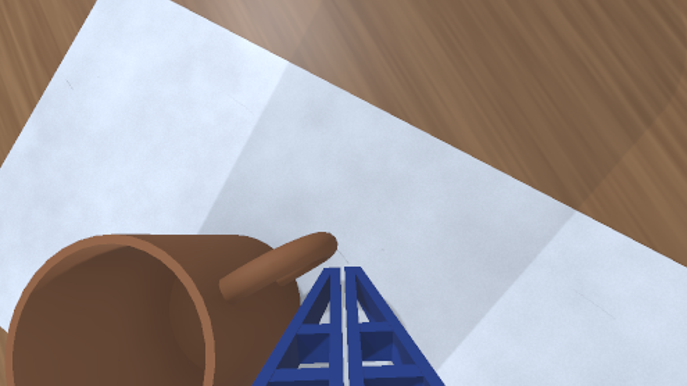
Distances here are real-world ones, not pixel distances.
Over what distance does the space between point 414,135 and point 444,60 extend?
0.041 m

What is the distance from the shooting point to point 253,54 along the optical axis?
21.9cm

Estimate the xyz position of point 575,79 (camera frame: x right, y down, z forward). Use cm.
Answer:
(11.0, -5.4, 18.6)

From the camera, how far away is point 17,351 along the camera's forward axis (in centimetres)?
12.8

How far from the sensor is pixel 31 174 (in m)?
0.238

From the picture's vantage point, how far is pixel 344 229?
0.199 meters

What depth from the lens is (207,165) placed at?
0.711 ft

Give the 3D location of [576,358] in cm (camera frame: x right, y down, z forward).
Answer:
(10.4, 7.4, 17.3)

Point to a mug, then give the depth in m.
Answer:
(143, 336), 0.185 m

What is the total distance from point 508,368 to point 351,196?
0.108 metres

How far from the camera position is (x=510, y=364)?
17.8 centimetres

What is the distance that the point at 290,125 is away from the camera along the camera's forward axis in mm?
210

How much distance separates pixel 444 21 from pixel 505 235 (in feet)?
0.368

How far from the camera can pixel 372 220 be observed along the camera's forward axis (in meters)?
0.197

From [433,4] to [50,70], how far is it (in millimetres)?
236
